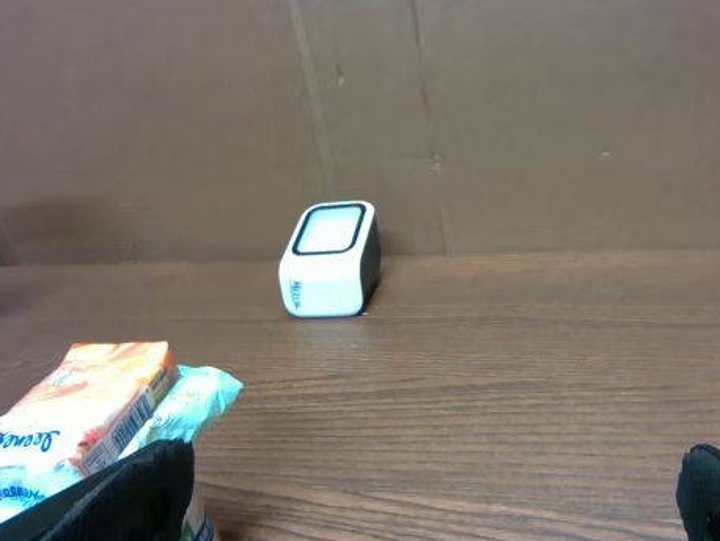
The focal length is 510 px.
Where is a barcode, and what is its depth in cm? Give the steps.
Pixel: (124, 430)
Edges: (115, 444), (149, 401)
Span in the image = √((149 - 115)² + (444 - 401)²) = 55 px
Real span ≈ 2.3 cm
Depth = focal length × real span / span in the image = 510 × 2.3 / 55 = 21.3 cm
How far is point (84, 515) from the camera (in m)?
0.07
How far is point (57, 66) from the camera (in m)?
0.68
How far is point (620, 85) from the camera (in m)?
0.53
